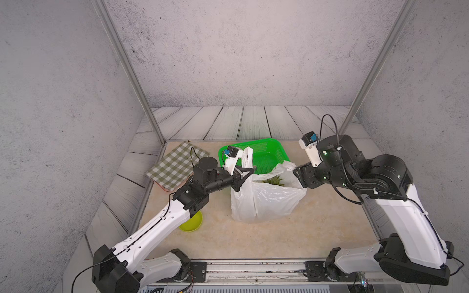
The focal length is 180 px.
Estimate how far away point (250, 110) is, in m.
1.11
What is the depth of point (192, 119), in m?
1.15
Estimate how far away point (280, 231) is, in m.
0.86
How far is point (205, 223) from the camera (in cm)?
88.1
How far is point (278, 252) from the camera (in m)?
0.81
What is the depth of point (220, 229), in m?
0.86
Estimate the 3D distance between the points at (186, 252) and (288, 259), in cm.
44.0
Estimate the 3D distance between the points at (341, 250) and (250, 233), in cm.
36.8
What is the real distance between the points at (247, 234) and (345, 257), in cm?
39.9
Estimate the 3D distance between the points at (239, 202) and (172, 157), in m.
0.62
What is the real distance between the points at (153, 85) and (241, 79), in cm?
46.9
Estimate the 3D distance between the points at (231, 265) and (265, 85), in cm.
87.9
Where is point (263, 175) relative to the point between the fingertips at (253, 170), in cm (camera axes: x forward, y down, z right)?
4.8, 2.4, 4.4
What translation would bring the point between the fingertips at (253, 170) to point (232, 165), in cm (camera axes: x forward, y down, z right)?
-7.5, -2.4, -7.5
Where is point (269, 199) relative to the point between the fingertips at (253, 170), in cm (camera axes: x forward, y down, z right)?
1.1, 11.0, 6.1
